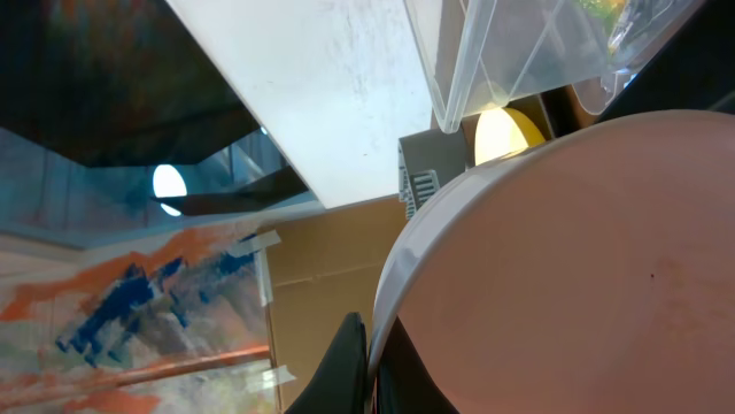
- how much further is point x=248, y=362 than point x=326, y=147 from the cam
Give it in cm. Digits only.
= 34
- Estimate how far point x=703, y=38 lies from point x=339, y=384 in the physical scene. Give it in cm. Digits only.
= 18
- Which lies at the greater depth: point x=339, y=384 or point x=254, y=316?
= point x=254, y=316
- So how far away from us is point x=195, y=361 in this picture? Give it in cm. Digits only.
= 127
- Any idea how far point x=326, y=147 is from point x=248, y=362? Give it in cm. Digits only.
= 80
